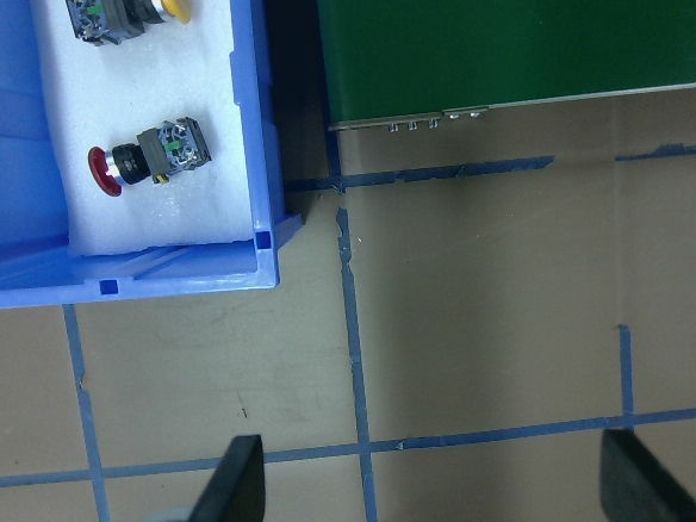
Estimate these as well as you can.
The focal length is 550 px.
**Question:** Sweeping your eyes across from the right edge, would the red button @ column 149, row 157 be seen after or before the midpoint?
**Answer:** after

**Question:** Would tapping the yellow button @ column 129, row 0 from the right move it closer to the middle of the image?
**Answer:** no

